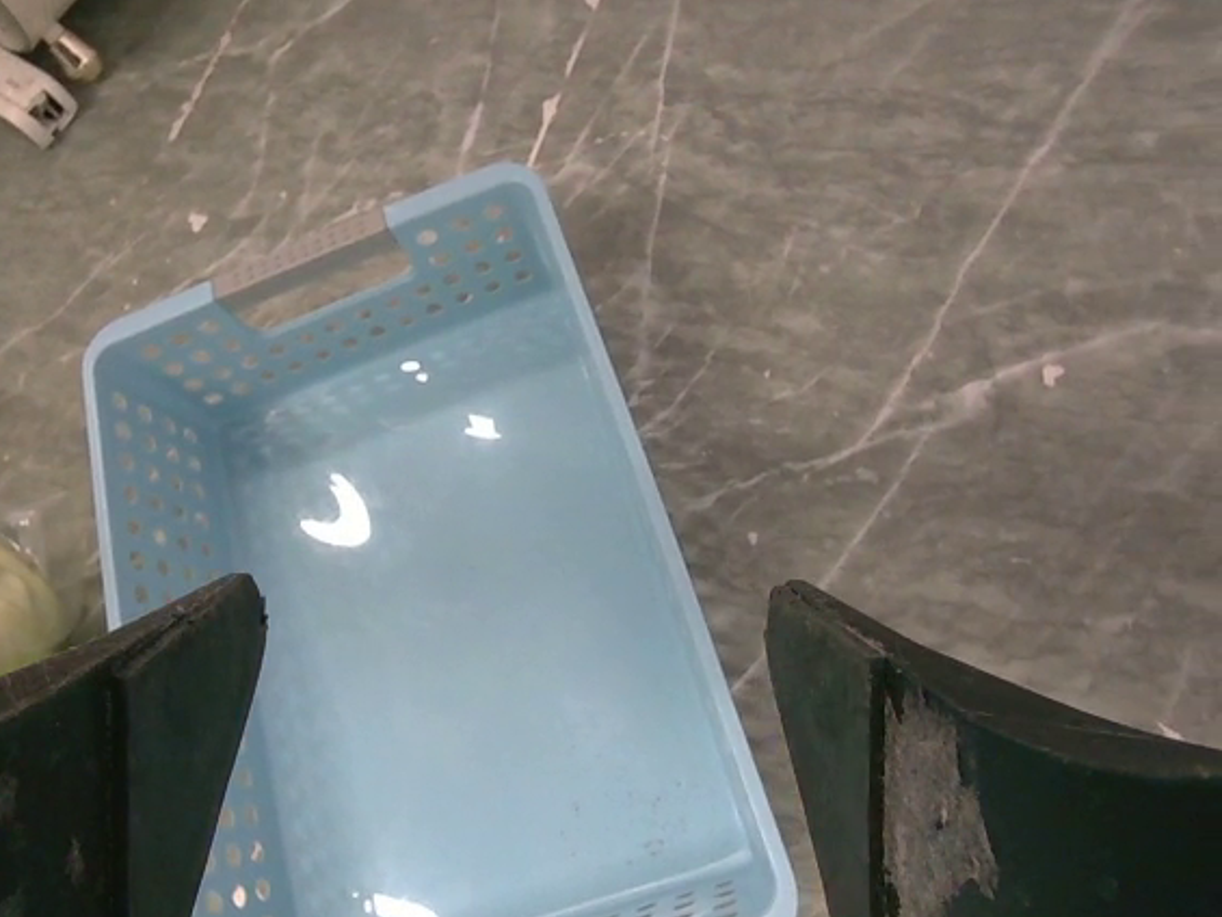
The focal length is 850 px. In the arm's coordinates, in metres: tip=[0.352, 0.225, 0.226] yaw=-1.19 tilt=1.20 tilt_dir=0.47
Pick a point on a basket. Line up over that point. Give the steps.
Basket: at (498, 812)
Where the gripper would land: (662, 689)
Gap right in the picture ≈ -0.069 m
Gap up in the picture ≈ -0.048 m
Picture right, in the arm's axes = (cos(yaw), sin(yaw)) = (cos(-1.19), sin(-1.19)) = (0.372, -0.928)
Picture up, in the arm's axes = (-sin(yaw), cos(yaw)) = (0.928, 0.372)
Move = gap right × picture right + gap up × picture up = -0.069 × (0.372, -0.928) + (-0.048) × (0.928, 0.372) = (-0.070, 0.046) m
Goal = tip + move = (0.352, 0.225) + (-0.070, 0.046) = (0.282, 0.271) m
Distance to move = √((-0.070)² + 0.046²) = 0.084 m
Lined up already (within 0.02 m)? 0.084 ≥ 0.02, so no
